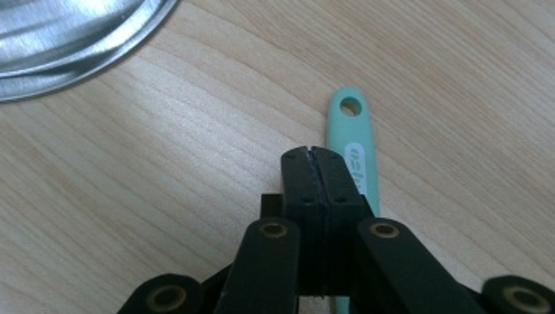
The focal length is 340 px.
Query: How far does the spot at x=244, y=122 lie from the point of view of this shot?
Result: 4.9 inches.
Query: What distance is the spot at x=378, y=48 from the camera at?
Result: 5.4 inches.
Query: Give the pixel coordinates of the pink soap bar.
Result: Pink soap bar not visible.
